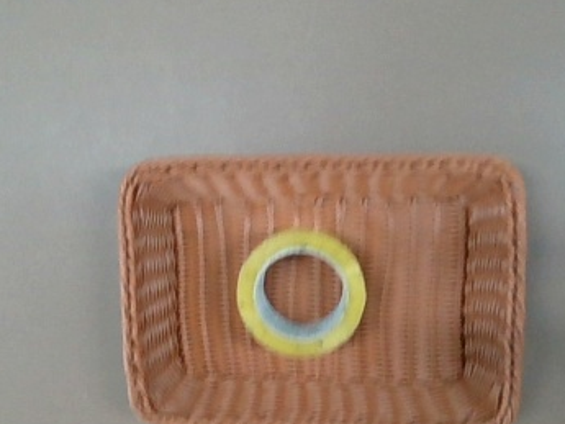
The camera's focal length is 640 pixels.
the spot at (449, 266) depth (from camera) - 0.59 m
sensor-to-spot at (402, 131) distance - 0.60 m
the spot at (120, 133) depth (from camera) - 0.62 m
